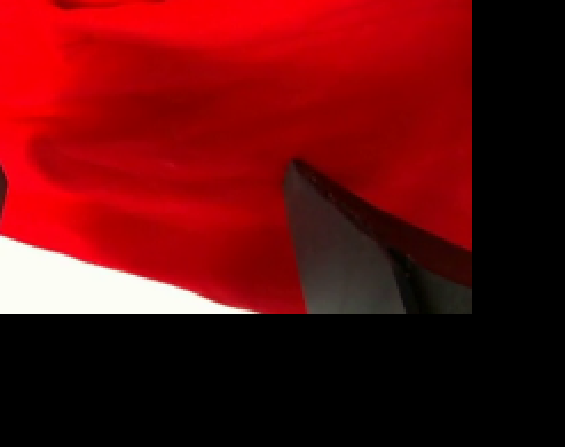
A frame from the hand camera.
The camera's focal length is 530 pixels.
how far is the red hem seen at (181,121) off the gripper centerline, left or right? 1.1 cm to the right
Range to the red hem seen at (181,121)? 15.2 cm
